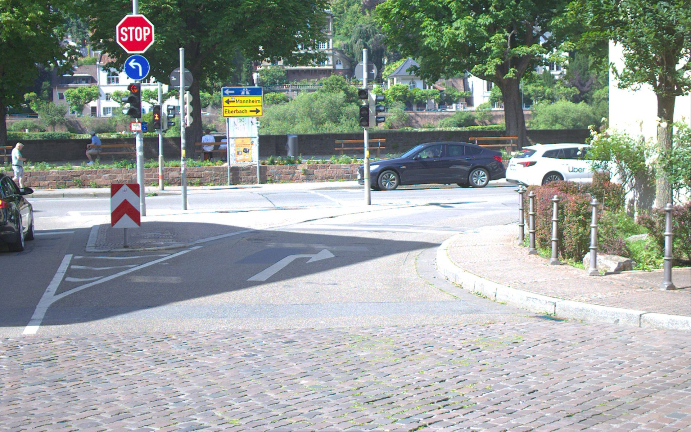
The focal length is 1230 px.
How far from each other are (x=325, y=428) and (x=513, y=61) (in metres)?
48.2

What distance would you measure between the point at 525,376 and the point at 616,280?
17.2 ft

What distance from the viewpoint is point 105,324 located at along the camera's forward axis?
39.4ft

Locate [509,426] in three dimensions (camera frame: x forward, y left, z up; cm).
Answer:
(710, -96, -123)

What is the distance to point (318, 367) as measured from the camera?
9.13 metres

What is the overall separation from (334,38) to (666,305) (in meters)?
37.9

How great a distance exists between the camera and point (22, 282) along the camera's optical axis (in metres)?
16.0

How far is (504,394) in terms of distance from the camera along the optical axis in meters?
8.01

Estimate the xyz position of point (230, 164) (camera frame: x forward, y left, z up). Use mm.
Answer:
(45356, 4164, 1713)

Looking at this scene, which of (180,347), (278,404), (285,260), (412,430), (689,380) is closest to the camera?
(412,430)

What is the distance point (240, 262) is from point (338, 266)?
1.55 meters

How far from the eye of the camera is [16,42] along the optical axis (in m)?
46.2

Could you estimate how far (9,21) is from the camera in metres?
45.5

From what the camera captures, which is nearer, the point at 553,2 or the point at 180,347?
the point at 180,347

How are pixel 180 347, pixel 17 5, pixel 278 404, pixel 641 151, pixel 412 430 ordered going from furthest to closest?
pixel 17 5 > pixel 641 151 > pixel 180 347 > pixel 278 404 > pixel 412 430

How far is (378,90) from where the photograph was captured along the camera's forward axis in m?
32.4

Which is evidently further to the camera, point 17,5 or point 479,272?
point 17,5

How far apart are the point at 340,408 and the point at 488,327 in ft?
12.8

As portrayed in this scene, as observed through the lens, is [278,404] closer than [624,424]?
No

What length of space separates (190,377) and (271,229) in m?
15.9

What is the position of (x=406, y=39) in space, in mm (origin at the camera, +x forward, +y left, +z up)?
(57352, -2923, 7930)

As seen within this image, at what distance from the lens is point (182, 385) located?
8462 mm

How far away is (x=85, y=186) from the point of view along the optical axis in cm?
4257
